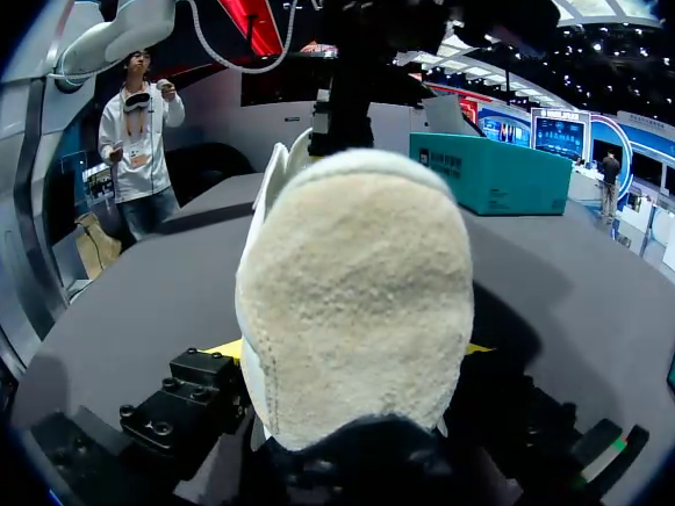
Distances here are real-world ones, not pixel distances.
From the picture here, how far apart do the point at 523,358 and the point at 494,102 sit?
5942mm

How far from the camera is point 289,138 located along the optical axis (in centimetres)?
226.6

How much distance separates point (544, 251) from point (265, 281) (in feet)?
1.20

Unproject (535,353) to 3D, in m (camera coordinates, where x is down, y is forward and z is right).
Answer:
(0.073, 0.122, 0.140)

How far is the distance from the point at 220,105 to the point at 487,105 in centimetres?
501.4

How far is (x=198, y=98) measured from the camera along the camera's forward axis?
6.409ft

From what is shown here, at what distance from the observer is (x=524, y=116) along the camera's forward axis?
3.87 m

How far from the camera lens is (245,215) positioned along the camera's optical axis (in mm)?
415

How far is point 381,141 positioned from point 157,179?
2.12m

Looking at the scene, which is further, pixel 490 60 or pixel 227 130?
pixel 490 60

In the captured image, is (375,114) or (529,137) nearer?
(375,114)

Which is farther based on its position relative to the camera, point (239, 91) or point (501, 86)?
point (501, 86)

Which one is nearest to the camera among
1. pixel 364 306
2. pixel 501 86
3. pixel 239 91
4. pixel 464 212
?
pixel 364 306

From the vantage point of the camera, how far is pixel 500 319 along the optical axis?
0.16m

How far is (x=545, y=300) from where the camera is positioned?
0.17 meters

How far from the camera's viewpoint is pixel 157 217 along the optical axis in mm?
1115

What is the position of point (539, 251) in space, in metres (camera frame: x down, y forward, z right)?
(-0.001, 0.256, 0.278)

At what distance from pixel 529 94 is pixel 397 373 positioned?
7.24 m

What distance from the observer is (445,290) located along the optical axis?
0.05 m

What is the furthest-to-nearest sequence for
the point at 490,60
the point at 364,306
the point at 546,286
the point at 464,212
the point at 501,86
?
the point at 501,86, the point at 490,60, the point at 464,212, the point at 546,286, the point at 364,306

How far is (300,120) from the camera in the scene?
2.20m

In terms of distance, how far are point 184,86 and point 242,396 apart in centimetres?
313.4

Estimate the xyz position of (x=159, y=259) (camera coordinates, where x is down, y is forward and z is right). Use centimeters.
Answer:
(0.9, 27.3, -24.3)
